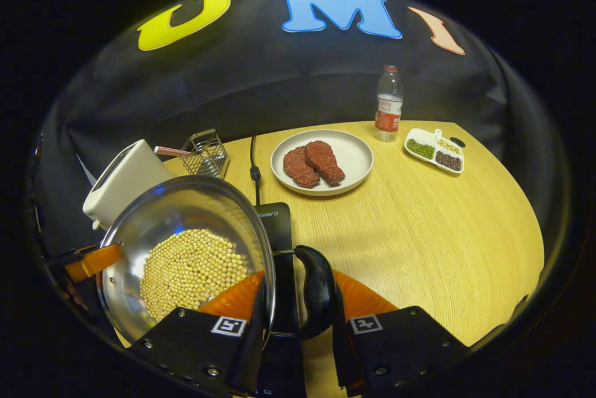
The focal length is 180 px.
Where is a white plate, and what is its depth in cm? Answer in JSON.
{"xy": [352, 150], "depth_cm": 37.7}
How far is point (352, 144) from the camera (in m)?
0.382
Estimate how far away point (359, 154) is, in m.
0.363
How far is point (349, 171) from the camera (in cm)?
34.1
